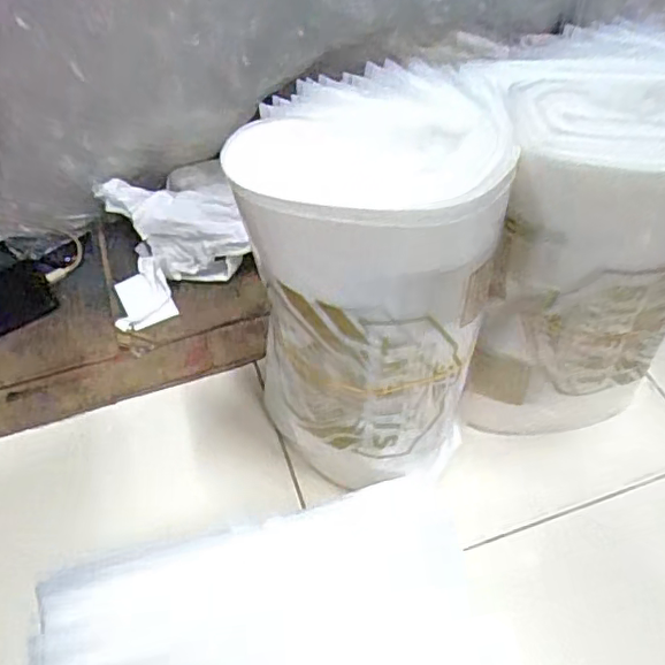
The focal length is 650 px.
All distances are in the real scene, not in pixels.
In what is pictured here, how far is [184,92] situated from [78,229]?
20.8 centimetres

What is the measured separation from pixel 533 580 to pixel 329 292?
0.896 ft

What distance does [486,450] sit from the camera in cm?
49.5

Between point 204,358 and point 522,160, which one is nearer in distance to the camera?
point 522,160

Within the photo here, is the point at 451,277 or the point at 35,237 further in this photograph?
the point at 35,237

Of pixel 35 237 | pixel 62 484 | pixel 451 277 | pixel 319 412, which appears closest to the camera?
pixel 451 277

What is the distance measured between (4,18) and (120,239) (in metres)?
0.211

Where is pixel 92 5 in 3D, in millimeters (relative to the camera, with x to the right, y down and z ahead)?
(-189, -258, 513)

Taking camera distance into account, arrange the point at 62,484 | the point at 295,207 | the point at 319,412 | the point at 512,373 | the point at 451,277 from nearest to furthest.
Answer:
the point at 295,207 → the point at 451,277 → the point at 319,412 → the point at 512,373 → the point at 62,484

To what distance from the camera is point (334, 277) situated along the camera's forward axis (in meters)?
0.338

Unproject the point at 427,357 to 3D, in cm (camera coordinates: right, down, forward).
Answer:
(5.5, 1.4, 37.7)

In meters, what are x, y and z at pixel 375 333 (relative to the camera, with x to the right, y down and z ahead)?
(0.023, 0.000, 0.349)

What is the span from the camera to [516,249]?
38.9cm

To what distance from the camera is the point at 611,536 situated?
0.474 m

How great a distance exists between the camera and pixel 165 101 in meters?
0.538

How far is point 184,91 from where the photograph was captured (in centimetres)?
52.5

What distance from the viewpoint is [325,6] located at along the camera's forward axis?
51.3cm

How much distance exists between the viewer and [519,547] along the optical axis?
465 millimetres

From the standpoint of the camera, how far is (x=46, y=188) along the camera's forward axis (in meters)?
0.632

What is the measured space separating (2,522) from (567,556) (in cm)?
43.3

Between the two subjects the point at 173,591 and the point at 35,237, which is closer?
the point at 173,591

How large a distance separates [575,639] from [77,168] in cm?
57.2

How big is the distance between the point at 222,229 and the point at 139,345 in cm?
12.7
